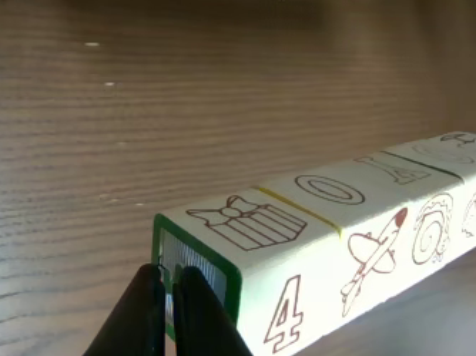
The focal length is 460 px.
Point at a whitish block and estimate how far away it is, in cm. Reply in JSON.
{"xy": [308, 245], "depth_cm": 9.9}
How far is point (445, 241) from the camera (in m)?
0.140
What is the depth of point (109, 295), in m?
0.214
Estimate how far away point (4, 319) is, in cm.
18.8
